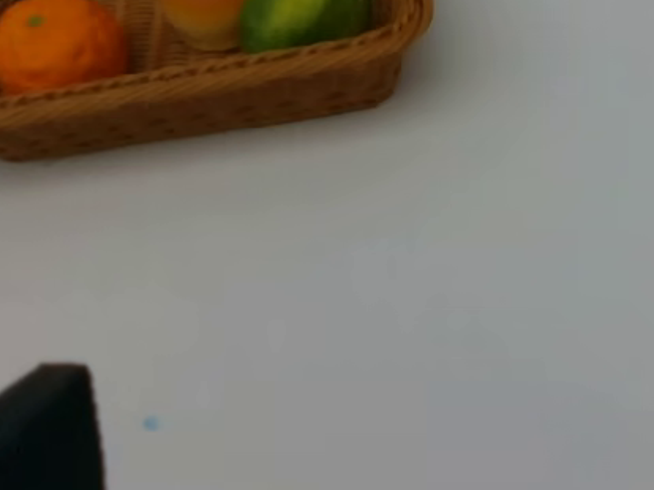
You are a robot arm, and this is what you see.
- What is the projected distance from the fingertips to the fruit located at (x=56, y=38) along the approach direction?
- Roughly 394 millimetres.
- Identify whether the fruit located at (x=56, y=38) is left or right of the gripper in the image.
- It's left for the fruit located at (x=56, y=38).
